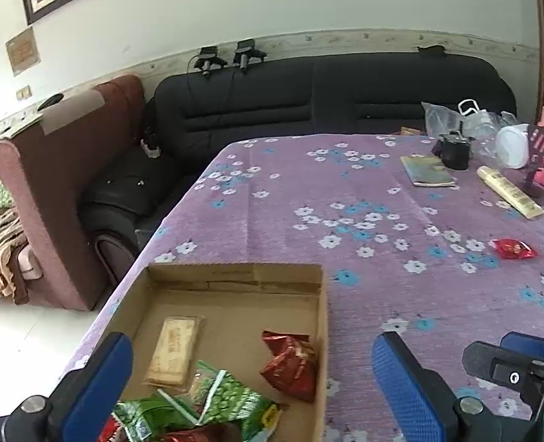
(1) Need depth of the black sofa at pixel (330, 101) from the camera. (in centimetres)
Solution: 142.0
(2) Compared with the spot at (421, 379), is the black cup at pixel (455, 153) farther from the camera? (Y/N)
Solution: Y.
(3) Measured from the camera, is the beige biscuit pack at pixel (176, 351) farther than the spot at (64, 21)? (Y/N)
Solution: N.
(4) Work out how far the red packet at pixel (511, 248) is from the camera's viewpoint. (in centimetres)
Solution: 34.4
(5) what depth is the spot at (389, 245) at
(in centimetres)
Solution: 40.1
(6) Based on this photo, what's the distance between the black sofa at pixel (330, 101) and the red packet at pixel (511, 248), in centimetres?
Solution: 121.5
